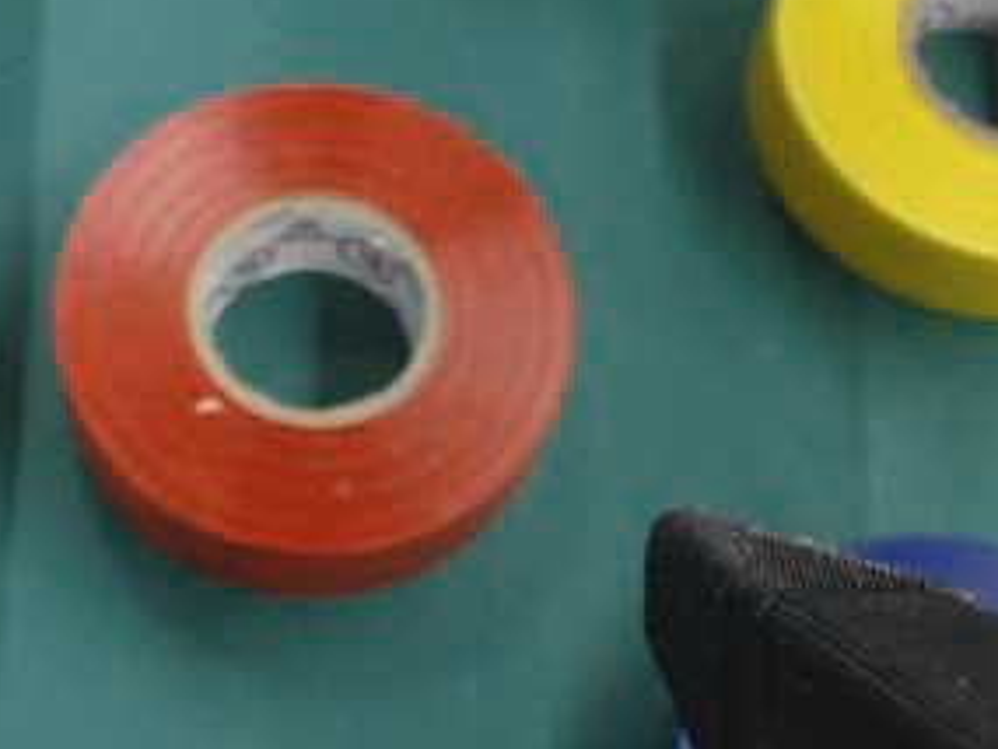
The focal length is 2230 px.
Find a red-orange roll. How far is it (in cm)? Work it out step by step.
Location: (253, 187)
Edges: (57, 339), (572, 339)
Apparent span = 572 − 57 = 515 px
True span ≈ 7.3 cm
Depth = focal length × true span / apparent span = 2230 × 7.3 / 515 = 31.6 cm
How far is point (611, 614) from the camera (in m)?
0.323
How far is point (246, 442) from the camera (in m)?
0.310
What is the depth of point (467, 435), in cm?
31.2
